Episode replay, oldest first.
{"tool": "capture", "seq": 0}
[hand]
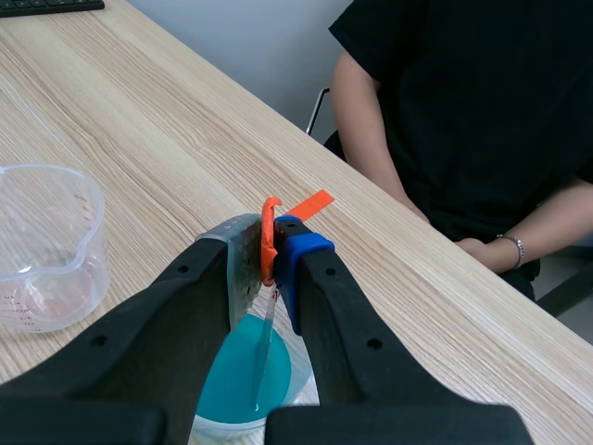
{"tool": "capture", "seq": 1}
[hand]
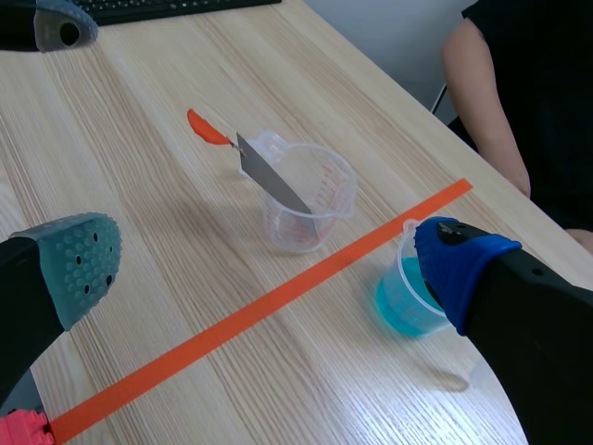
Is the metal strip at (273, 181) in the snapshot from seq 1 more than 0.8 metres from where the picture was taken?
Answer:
Nope
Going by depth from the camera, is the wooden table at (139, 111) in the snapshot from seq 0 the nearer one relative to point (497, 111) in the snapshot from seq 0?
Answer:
Yep
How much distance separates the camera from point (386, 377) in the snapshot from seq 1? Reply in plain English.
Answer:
0.343 metres, roughly.
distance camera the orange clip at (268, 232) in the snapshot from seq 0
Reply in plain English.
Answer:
About 0.118 metres.
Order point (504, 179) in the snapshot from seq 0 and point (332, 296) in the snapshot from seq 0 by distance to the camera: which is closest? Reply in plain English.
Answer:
Point (332, 296) in the snapshot from seq 0, it seems.
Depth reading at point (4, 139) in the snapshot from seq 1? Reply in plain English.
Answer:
Point (4, 139) in the snapshot from seq 1 sits about 0.407 metres away.
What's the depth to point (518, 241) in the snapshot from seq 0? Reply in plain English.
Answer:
0.570 metres, roughly.
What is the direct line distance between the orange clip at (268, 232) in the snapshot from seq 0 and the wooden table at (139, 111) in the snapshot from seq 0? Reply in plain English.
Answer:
My estimate is 0.389 metres.
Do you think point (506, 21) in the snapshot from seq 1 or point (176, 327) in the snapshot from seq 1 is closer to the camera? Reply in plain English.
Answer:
It's point (176, 327) in the snapshot from seq 1.
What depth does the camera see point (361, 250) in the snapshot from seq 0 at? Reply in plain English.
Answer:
Its depth is about 0.371 metres.
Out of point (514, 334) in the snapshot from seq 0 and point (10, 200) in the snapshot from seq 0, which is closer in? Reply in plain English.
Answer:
point (10, 200) in the snapshot from seq 0
